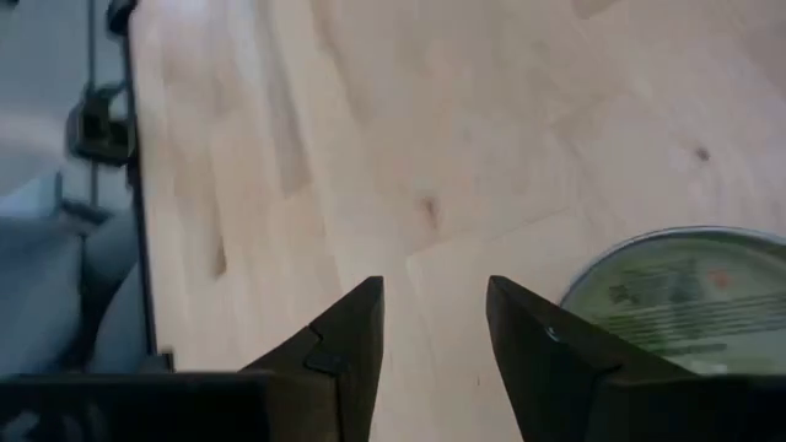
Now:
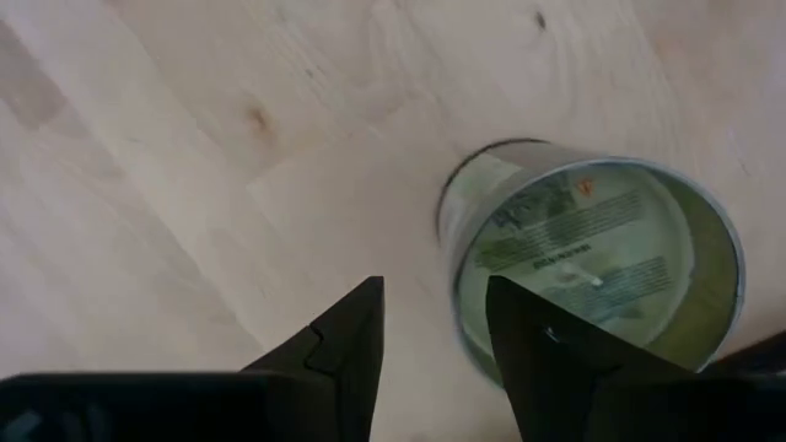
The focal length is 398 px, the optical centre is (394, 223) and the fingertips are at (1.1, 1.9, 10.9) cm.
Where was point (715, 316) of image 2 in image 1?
out of view
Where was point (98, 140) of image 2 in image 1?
[320, 210]
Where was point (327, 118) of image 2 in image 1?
[487, 216]
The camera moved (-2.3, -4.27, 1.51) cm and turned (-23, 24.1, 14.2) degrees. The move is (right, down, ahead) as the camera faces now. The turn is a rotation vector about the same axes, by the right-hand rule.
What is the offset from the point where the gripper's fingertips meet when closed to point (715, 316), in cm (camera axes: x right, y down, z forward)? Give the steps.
Match in image 1: out of view, so can't triangulate
Depth ≈ 11.6 cm
Right of the camera = (x − centre x) × depth / focal length = (715 − 394) × 11.6 / 398 = 9.4 cm
Down from the camera = (y − centre y) × depth / focal length = (316 − 223) × 11.6 / 398 = 2.7 cm
Offset = (right, down, depth) − fingertips = (9.4, 2.7, 11.6) − (1.1, 1.9, 10.9) = (8.3, 0.8, 0.7) cm
Would the fingertips close on that exact spot? no
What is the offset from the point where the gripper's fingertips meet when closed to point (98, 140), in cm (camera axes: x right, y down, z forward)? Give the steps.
Match in image 1: (320, 210)
Lens distortion: small
Corrected for the turn = (320, 210) rotated by (23, -24.1, -14.2) degrees = (74, 68)
Shift in y = 68 − 140 = -72 px
Pixels from centre = 68 − 223 = -155 px
Depth = (focal length × move down − pixels from centre × move ahead) / shift = (398 × (-4.27) − (-155) × 1.51) / (-72) = (-1699.46 − (-234.05)) / (-72) = -1465.41 / (-72) = 20.4 cm
Right of the camera ≈ -15.4 cm
Down from the camera ≈ -4.3 cm
Offset = (right, down, depth) − fingertips = (-15.4, -4.3, 20.4) − (1.1, 1.9, 10.9) = (-16.5, -6.2, 9.5) cm
Would the fingertips close on that exact spot? no
